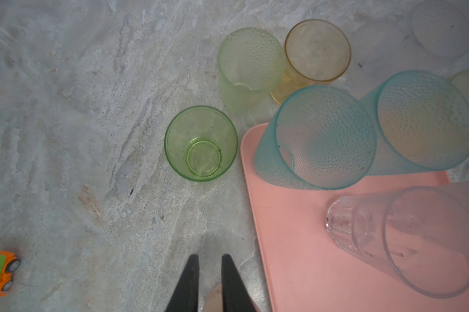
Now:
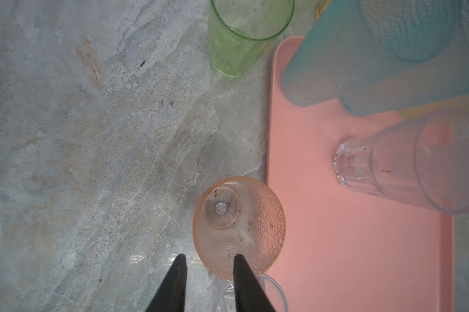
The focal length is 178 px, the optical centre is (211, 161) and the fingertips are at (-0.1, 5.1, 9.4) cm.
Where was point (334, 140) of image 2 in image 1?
[320, 205]
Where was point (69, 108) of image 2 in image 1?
[80, 250]
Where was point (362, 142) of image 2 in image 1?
[348, 204]
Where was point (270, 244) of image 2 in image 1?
out of view
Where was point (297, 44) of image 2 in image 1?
[260, 130]
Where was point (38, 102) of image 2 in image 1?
[56, 252]
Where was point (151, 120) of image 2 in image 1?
[148, 239]
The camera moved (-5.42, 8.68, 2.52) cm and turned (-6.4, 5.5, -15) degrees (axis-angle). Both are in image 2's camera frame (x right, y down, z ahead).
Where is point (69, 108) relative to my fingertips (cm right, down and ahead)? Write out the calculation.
Match in image 1: (80, 250)
Lens distortion: small, but non-square pixels can throw off triangulation
Depth by eye ~ 19.7 cm
Right of the camera ~ -15.7 cm
Down from the camera ~ -5.5 cm
Offset = (right, down, depth) - fingertips = (-15.7, -5.5, 19.7) - (-0.1, 5.1, 9.4) = (-15.6, -10.6, 10.3) cm
Between the fingers? no
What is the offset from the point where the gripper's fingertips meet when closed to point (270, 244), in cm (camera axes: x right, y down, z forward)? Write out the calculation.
Match in image 1: out of view, so can't triangulate
Depth by eye ~ 14.0 cm
Right of the camera ~ 4.6 cm
Down from the camera ~ 6.1 cm
Offset = (right, down, depth) - fingertips = (4.6, 6.1, 14.0) - (-0.1, 5.1, 9.4) = (4.7, 1.0, 4.6) cm
Between the fingers? no
